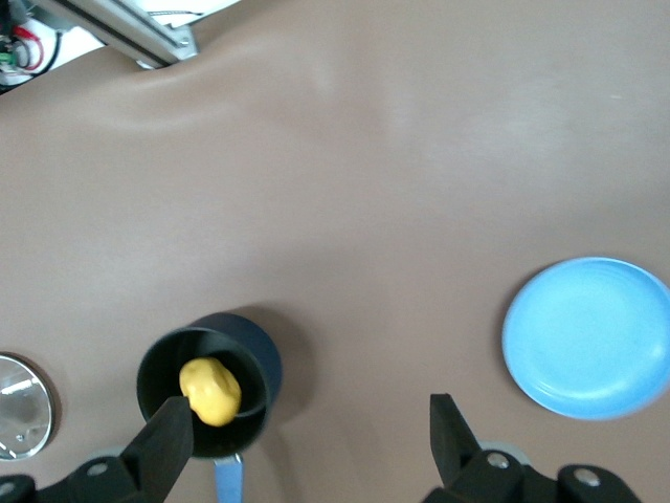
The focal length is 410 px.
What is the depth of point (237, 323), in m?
0.521
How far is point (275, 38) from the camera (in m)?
0.503
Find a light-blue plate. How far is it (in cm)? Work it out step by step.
Position in the image: (587, 327)
Endpoints: (586, 258), (586, 418)
Span in the image = 418 - 258 = 160 px
True span ≈ 19.7 cm
Distance = focal length · true span / span in the image = 410 · 19.7 / 160 = 50.5 cm
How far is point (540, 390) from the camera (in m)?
0.499
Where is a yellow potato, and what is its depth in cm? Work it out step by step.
Position in the image: (213, 392)
Endpoints: (191, 361), (231, 420)
Span in the image = √((231 - 191)² + (420 - 361)²) = 71 px
True span ≈ 9.2 cm
Distance = focal length · true span / span in the image = 410 · 9.2 / 71 = 53.1 cm
